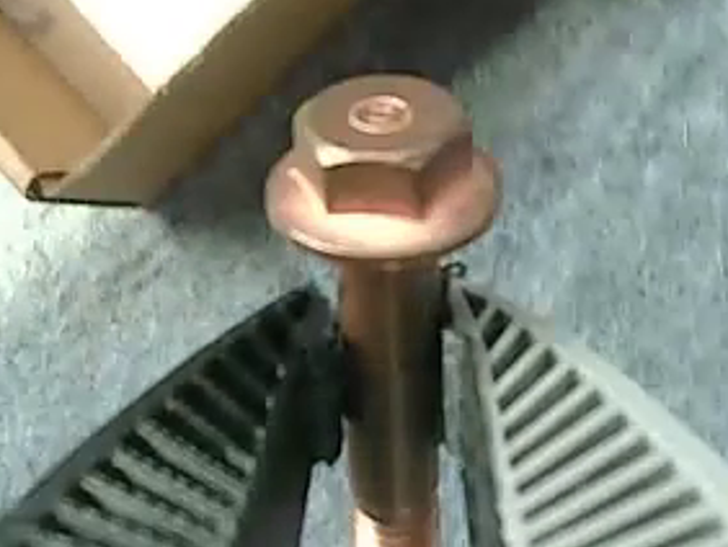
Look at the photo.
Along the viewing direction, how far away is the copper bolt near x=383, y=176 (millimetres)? 101 mm
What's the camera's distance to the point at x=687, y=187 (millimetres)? 234 mm
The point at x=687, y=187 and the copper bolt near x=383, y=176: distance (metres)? 0.148 m
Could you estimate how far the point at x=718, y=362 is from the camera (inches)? 9.2 in
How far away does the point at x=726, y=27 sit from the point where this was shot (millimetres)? 232 mm
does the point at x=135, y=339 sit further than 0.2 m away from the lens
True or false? True
